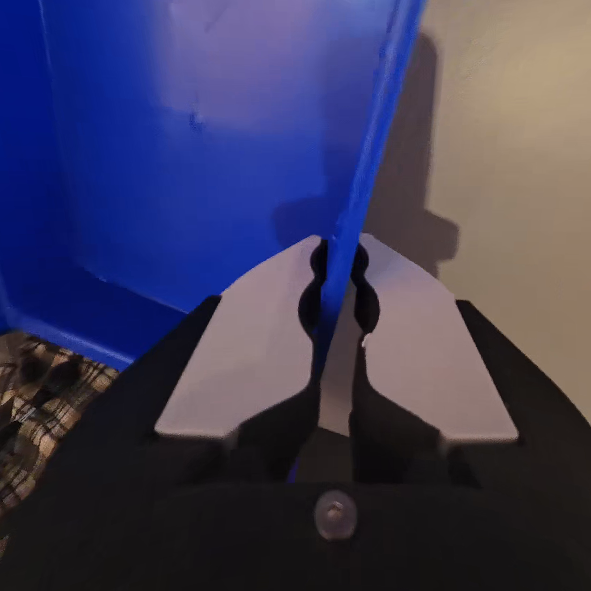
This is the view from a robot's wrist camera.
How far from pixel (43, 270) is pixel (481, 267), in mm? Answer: 254
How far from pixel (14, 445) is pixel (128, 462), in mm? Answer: 424
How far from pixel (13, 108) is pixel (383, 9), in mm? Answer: 187
